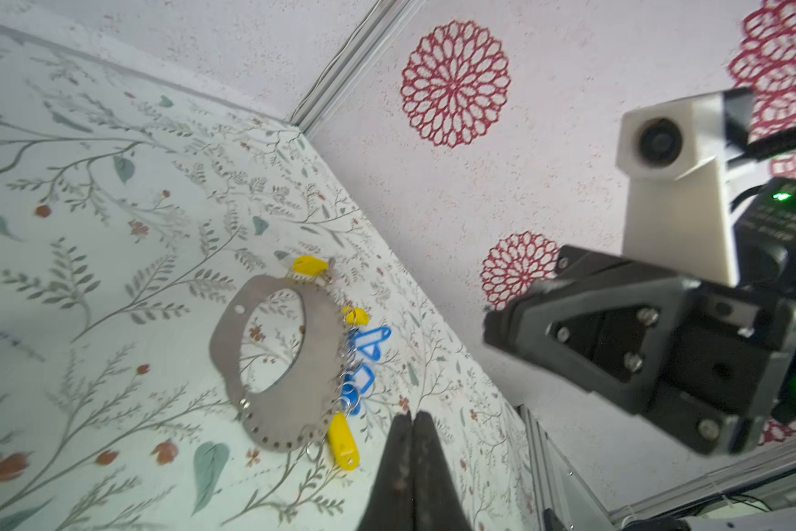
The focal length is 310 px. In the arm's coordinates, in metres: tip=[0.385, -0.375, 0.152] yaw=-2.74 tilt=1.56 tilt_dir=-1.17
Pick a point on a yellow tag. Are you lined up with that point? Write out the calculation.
Yellow tag: at (342, 442)
Spot straight below the gripper: (409, 431)
Error right in the picture ≈ 0.072 m (as if seen from straight overhead; perspective puts the point's pixel left of the landing spot)
Error up in the picture ≈ 0.098 m (as if seen from straight overhead; perspective puts the point's pixel below the landing spot)
Picture right, in the arm's axes = (cos(yaw), sin(yaw)) = (cos(-2.74), sin(-2.74)) = (-0.920, -0.391)
Picture up, in the arm's axes = (-sin(yaw), cos(yaw)) = (0.391, -0.920)
Move = error right × picture right + error up × picture up = 0.072 × (-0.920, -0.391) + 0.098 × (0.391, -0.920) = (-0.028, -0.118) m
Goal = tip + move = (0.385, -0.375) + (-0.028, -0.118) = (0.357, -0.493) m
Distance to move = √((-0.028)² + (-0.118)²) = 0.121 m
Lined up (within 0.02 m)? 0.121 ≥ 0.02, so no
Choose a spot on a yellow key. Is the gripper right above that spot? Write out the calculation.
Yellow key: at (357, 317)
Spot straight below the gripper: (409, 431)
Error right in the picture ≈ 0.061 m (as if seen from straight overhead; perspective puts the point's pixel left of the landing spot)
Error up in the picture ≈ 0.244 m
Picture right, in the arm's axes = (cos(yaw), sin(yaw)) = (cos(-2.74), sin(-2.74)) = (-0.920, -0.391)
Picture up, in the arm's axes = (-sin(yaw), cos(yaw)) = (0.391, -0.920)
Move = error right × picture right + error up × picture up = 0.061 × (-0.920, -0.391) + 0.244 × (0.391, -0.920) = (0.039, -0.248) m
Goal = tip + move = (0.385, -0.375) + (0.039, -0.248) = (0.424, -0.623) m
Distance to move = √(0.039² + (-0.248)²) = 0.251 m
Lined up (within 0.02 m)? 0.251 ≥ 0.02, so no
